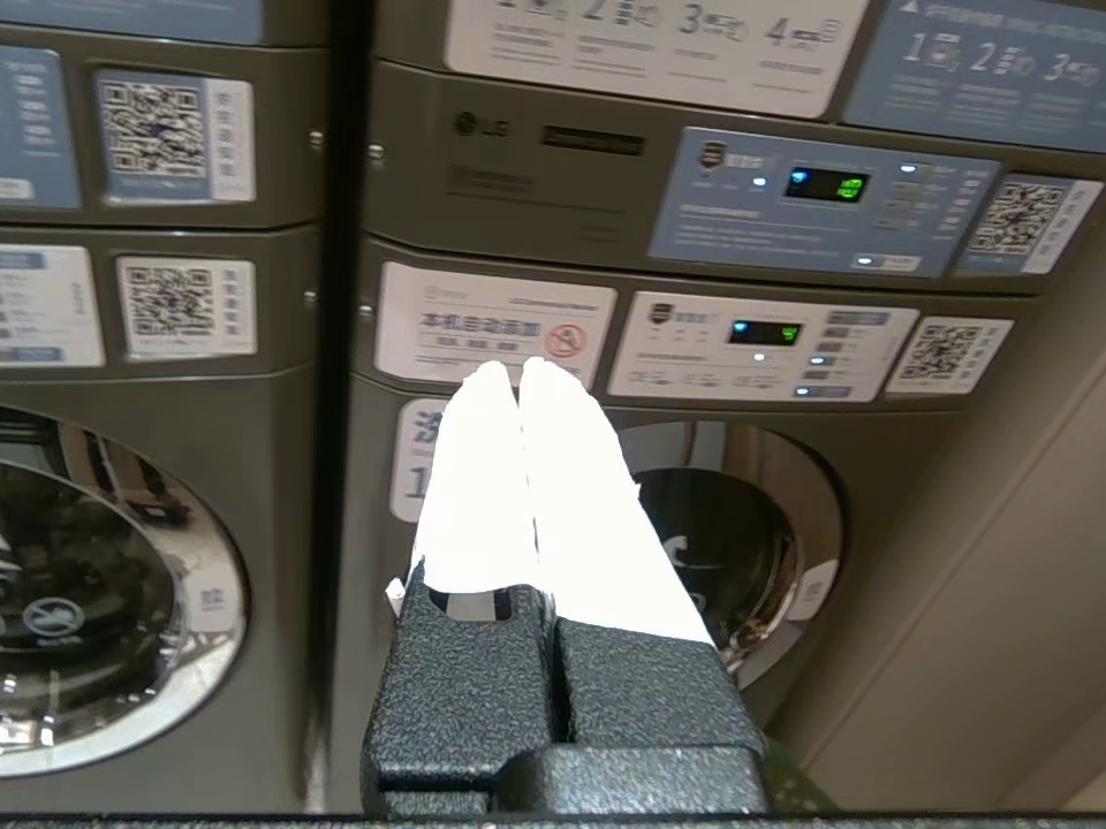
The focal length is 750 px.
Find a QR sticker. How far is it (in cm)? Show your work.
Location: (152, 111)
Opposite edges: (105, 126), (204, 131)
Size in pixels = √((204 - 105)² + (131 - 126)²) = 99 px
Physical size ≈ 6.5 cm
Depth = focal length · physical size / size in pixels = 750 · 6.5 / 99 = 49.2 cm
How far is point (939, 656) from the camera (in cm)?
101.5
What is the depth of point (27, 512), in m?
0.704
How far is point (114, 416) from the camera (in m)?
0.645
